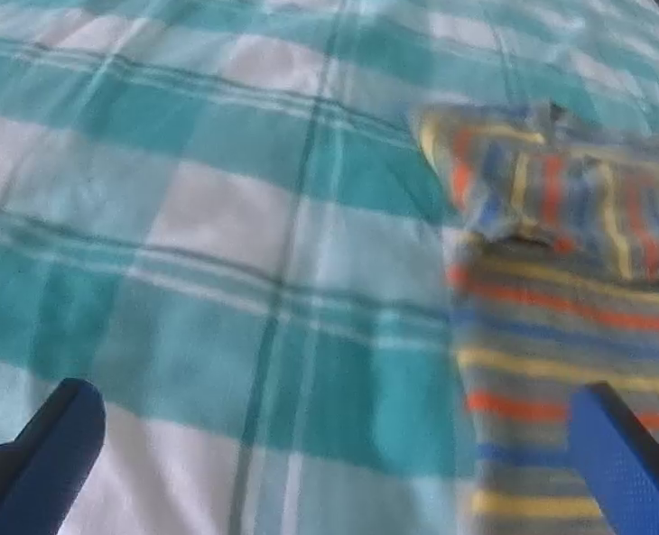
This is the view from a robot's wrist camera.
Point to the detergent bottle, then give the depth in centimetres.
I can't tell, because I don't see any detergent bottle.

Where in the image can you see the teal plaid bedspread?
(124, 207)

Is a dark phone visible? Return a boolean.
false

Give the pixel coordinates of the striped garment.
(638, 351)

